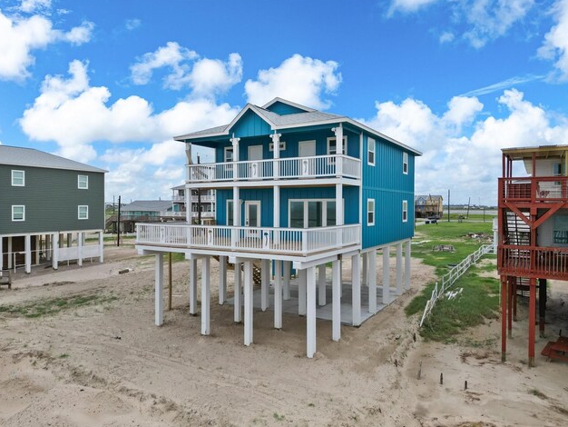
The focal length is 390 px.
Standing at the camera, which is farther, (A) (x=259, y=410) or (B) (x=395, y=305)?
(B) (x=395, y=305)

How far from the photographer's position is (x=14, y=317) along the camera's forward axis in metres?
19.3

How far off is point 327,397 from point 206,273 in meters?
7.94

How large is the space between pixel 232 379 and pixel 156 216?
68606 mm

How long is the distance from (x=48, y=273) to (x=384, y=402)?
29645 millimetres

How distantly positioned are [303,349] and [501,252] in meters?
8.35

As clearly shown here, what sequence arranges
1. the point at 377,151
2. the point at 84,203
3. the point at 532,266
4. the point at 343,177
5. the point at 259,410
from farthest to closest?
the point at 84,203, the point at 377,151, the point at 343,177, the point at 532,266, the point at 259,410

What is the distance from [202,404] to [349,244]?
876 cm

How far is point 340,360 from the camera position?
14.3m

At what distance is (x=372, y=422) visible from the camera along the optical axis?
10.3 metres

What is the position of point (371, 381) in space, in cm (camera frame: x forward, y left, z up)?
(1261, -286, -546)

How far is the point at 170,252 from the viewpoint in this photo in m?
17.2

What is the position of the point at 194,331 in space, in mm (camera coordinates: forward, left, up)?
(17639, 4083, -5365)

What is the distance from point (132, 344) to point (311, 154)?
11421mm

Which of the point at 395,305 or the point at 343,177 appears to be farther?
the point at 395,305

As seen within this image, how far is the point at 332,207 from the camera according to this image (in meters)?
18.3

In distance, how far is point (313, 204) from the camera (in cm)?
1872

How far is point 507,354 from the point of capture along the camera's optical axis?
47.9 ft

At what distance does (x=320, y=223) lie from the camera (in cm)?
1852

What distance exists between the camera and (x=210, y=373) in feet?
42.9

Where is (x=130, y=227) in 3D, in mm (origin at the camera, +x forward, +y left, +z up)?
(72197, 28783, -2613)

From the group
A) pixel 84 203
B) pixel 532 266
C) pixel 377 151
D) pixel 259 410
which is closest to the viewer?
pixel 259 410

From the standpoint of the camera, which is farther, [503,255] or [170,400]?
[503,255]
